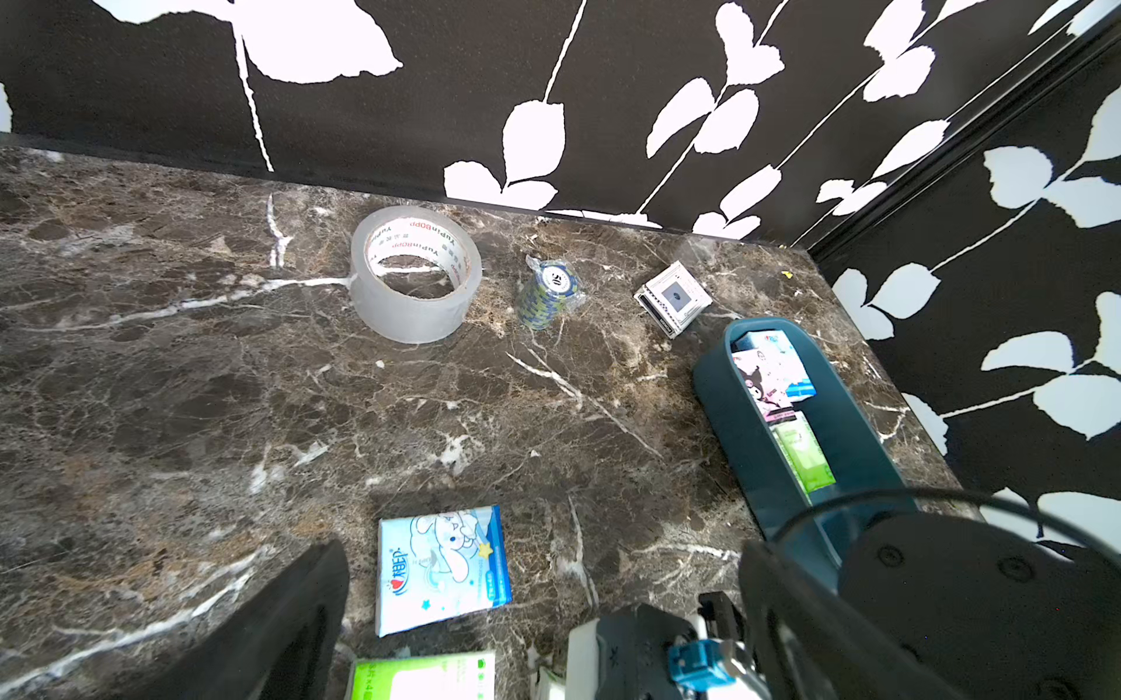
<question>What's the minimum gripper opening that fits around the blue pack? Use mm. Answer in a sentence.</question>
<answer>That'd be about 73 millimeters.</answer>
